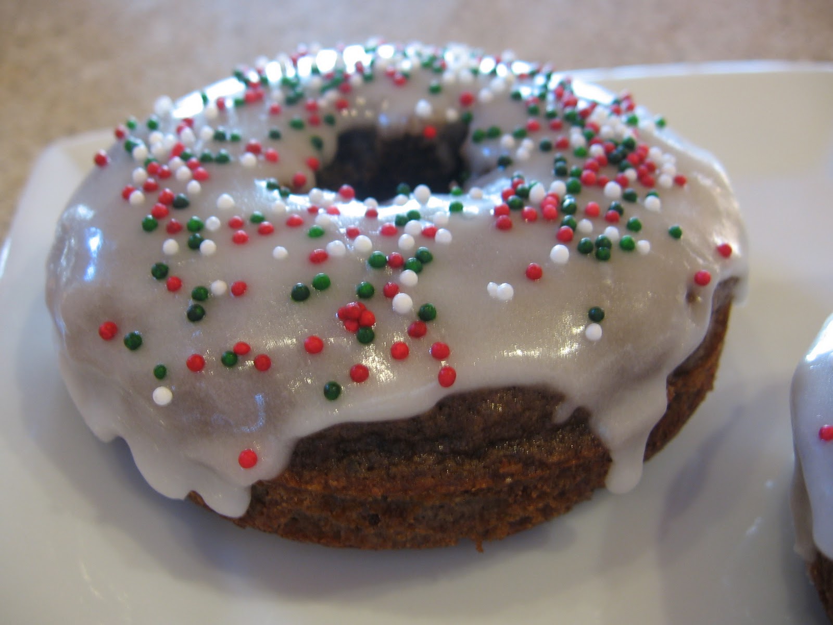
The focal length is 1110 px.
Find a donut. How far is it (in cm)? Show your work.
Position in the image: (395, 291)
Endpoints: (51, 307), (741, 277)
Span in the image = √((741 − 51)² + (307 − 277)²) = 691 px
True span ≈ 8.1 cm
Distance = focal length × true span ÷ span in the image = 1110 × 8.1 ÷ 691 = 13.0 cm
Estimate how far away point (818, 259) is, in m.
0.168
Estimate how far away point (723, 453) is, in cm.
14.6
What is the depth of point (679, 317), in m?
0.129
